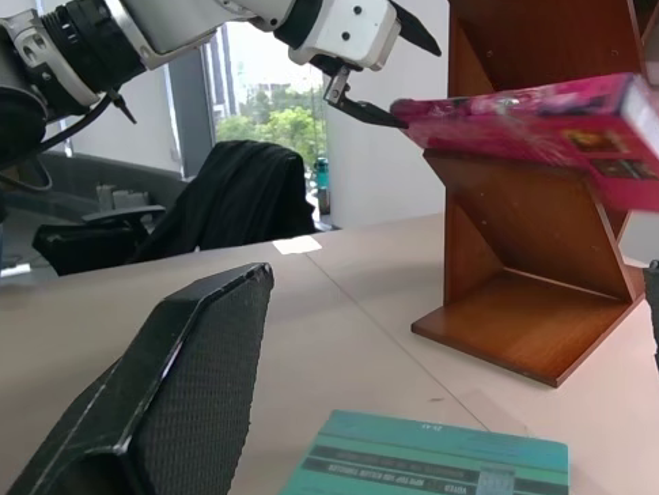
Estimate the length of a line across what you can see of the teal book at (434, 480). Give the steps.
Actual span: about 15.7 cm
Opposite edges: (290, 480), (568, 480)
Apparent span = 568 - 290 = 278 px
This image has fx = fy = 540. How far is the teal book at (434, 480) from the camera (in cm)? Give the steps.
Distance from the camera = focal length * actual span / apparent span = 540 * 15.7 / 278 = 30.5 cm
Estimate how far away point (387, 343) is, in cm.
49.0
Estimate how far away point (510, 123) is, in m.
0.358
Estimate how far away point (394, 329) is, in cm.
51.0
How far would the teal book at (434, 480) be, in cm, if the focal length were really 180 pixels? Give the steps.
Distance from the camera = focal length * actual span / apparent span = 180 * 15.7 / 278 = 10.2 cm
